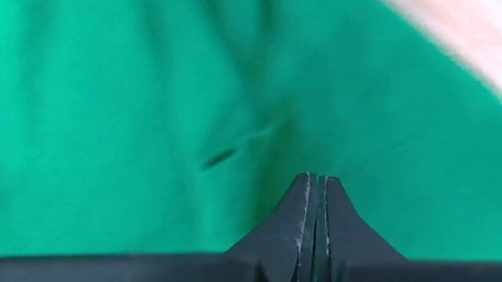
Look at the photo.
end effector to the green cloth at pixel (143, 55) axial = 1.8in
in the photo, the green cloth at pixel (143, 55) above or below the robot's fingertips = above
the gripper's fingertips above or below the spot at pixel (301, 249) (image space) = above
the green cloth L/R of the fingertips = left
